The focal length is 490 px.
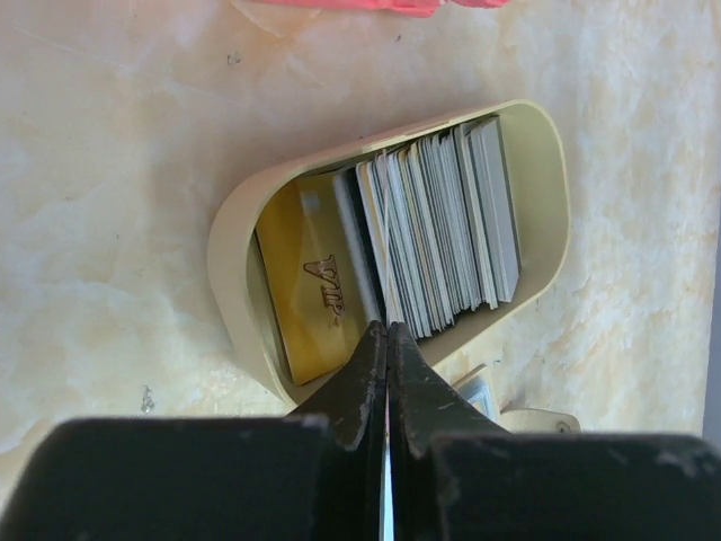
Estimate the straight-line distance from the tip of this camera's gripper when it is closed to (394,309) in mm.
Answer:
66

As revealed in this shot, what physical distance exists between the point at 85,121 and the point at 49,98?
0.44 inches

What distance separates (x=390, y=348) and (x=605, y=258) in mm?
322

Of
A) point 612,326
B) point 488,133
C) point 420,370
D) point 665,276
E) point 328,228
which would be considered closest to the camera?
point 420,370

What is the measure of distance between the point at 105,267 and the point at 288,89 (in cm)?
10.0

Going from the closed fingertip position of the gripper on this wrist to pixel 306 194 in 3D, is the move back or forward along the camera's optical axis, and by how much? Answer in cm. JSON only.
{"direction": "forward", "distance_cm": 4.9}

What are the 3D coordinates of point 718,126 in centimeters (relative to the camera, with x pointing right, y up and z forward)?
(37.9, 15.2, 48.9)

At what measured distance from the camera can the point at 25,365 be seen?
16.4 cm

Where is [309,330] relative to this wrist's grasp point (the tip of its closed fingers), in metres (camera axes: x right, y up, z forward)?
(-0.031, -0.007, 0.063)

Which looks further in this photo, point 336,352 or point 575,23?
point 575,23

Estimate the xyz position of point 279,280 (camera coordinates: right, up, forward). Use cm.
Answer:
(-3.2, -0.4, 20.1)

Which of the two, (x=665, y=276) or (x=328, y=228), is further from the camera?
(x=665, y=276)

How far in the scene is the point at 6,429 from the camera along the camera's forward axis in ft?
0.534

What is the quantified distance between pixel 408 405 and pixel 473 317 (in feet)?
0.543

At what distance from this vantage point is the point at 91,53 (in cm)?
16.4

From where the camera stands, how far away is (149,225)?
7.11 inches

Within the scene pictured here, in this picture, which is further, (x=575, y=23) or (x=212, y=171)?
(x=575, y=23)

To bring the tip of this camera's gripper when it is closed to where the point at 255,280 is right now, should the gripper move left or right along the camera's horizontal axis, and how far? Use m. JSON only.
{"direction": "left", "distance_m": 0.051}

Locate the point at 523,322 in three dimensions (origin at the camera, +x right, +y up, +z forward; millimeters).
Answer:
(110, -35, 322)

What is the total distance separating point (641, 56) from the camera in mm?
377

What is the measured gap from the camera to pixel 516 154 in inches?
10.40

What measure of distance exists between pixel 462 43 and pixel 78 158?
197 mm

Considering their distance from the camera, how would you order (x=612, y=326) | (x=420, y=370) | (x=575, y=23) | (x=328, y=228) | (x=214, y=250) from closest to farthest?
(x=420, y=370) → (x=214, y=250) → (x=328, y=228) → (x=575, y=23) → (x=612, y=326)

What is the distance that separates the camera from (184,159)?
7.28 inches

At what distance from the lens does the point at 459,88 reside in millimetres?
263

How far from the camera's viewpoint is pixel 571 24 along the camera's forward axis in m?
0.318

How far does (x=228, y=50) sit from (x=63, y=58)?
0.056m
